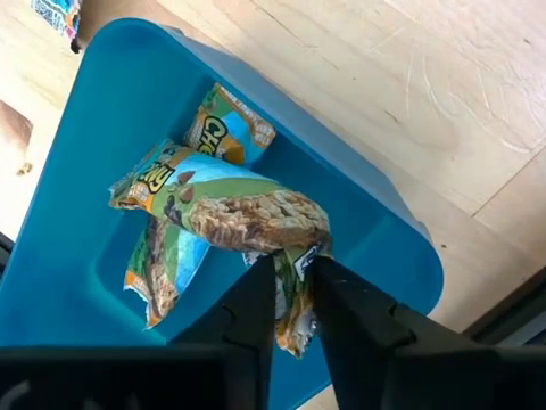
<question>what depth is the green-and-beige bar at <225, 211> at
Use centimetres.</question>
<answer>Somewhere near 11 centimetres.</answer>
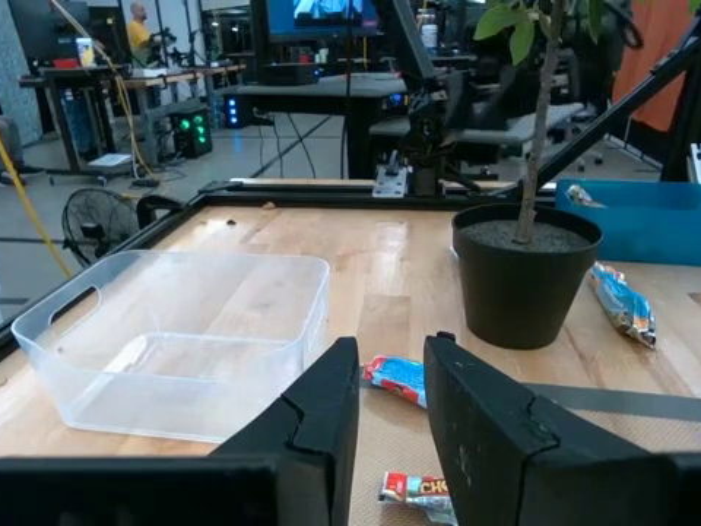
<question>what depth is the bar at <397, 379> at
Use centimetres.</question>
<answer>Somewhere near 36 centimetres.</answer>
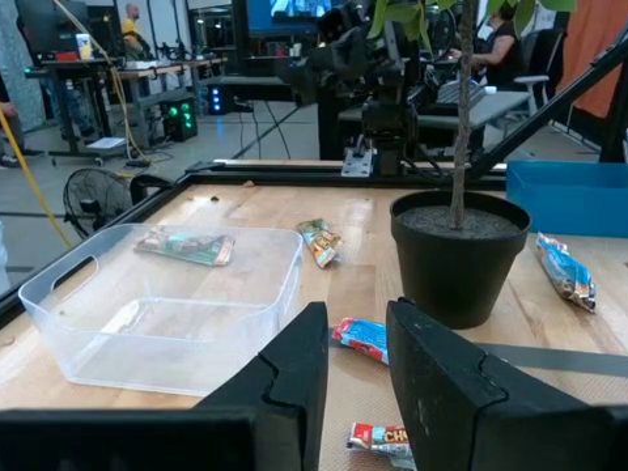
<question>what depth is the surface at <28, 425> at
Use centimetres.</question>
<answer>Somewhere near 4 centimetres.</answer>
